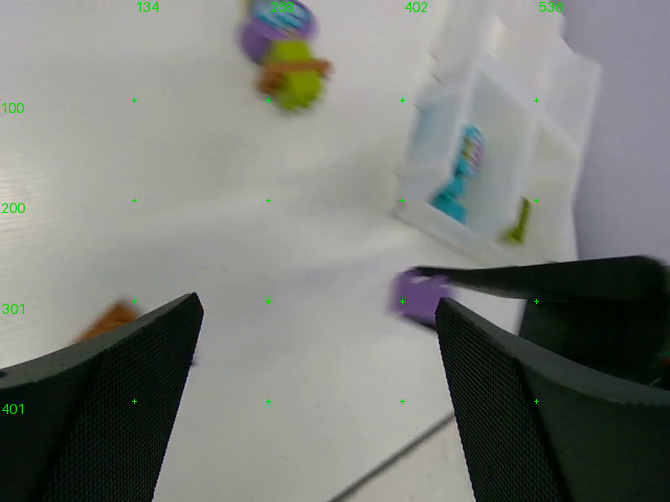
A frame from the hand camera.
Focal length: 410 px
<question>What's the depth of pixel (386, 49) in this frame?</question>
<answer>45.5 cm</answer>
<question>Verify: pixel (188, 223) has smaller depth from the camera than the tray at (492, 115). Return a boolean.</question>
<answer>true</answer>
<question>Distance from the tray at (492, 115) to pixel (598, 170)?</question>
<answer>29.6 cm</answer>
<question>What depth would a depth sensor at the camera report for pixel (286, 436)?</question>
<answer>41.0 cm</answer>
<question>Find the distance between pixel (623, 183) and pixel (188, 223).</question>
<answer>66.6 cm</answer>
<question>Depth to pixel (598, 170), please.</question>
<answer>67.2 cm</answer>
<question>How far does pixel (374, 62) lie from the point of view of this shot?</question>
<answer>44.7 cm</answer>
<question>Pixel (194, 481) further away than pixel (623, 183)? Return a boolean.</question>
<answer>false</answer>
